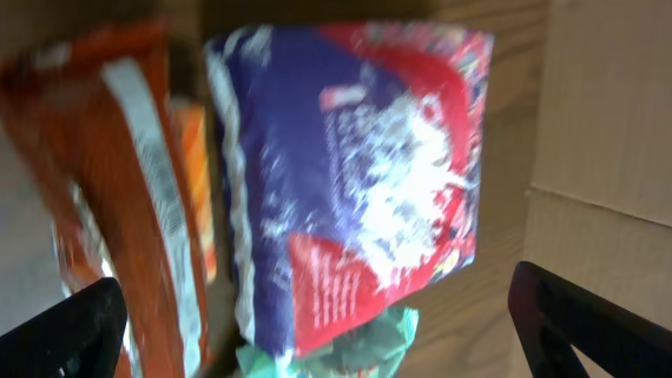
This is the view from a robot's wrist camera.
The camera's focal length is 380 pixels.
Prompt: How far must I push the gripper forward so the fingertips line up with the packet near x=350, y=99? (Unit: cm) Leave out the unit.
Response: 6

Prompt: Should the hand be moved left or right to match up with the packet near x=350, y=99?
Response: right

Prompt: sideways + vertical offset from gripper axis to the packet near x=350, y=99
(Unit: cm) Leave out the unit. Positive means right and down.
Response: 2, -4

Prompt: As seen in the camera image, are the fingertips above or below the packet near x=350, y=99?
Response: below

